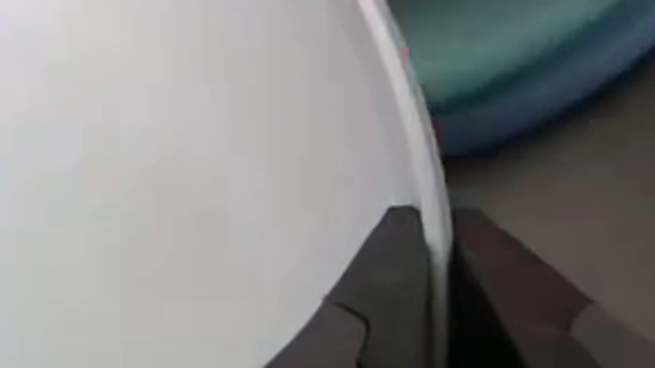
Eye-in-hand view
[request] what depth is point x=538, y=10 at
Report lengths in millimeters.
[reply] Close to 179mm.
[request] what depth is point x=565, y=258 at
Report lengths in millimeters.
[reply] Close to 193mm.
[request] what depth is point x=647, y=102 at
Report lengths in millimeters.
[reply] Close to 201mm.
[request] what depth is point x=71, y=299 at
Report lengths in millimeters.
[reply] Close to 146mm.
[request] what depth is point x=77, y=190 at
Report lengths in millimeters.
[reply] Close to 144mm.
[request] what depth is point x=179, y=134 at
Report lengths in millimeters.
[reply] Close to 133mm.
